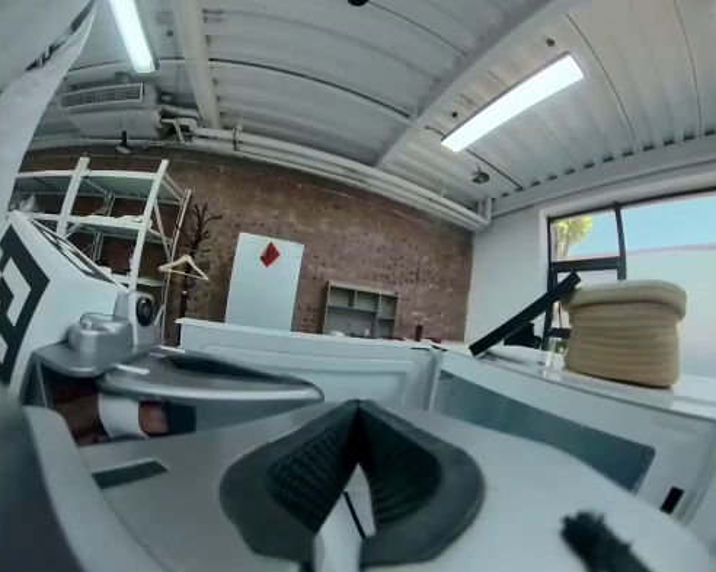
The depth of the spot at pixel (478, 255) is 2944 millimetres.
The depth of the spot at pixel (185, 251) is 1819 millimetres.
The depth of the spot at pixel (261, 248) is 1531 millimetres.
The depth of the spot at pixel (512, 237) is 2444 millimetres.
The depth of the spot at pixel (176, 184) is 1793 millimetres.
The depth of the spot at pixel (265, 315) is 1533 millimetres.
